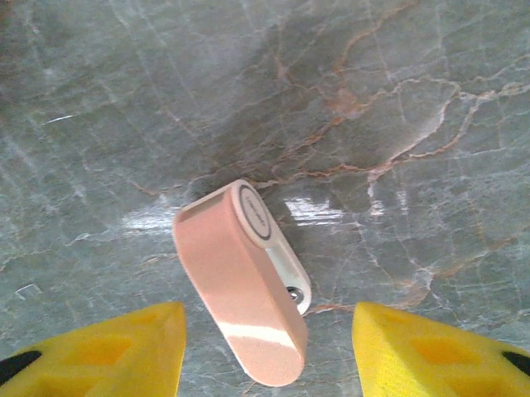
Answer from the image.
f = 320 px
The real-world length of the stapler comes to approximately 0.065 m.
